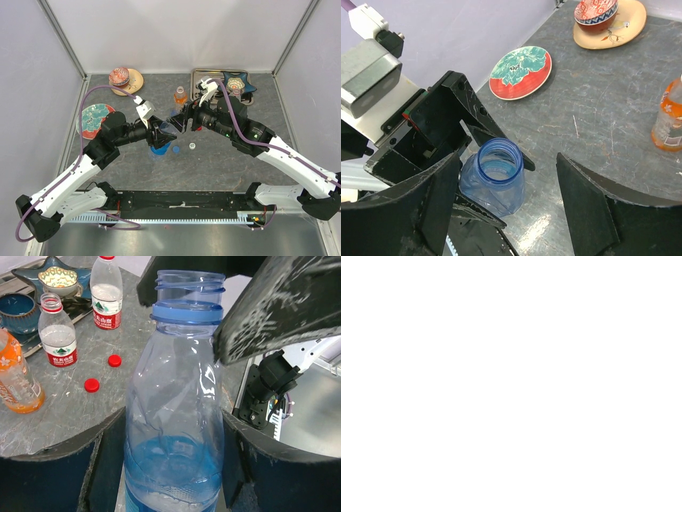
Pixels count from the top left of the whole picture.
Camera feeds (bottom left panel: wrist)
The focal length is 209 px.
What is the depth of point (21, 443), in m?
0.373
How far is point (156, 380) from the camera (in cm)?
9.7
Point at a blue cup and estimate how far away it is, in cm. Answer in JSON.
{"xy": [16, 309], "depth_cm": 48.0}
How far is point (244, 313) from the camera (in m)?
0.062
